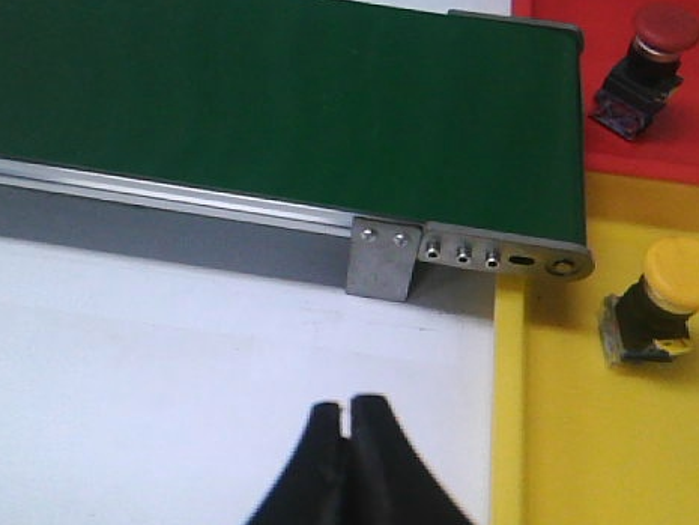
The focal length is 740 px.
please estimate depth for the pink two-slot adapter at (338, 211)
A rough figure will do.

not found

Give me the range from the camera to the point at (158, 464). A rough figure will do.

35 cm

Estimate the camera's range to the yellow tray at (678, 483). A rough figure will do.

36 cm

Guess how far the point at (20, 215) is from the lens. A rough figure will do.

42 cm

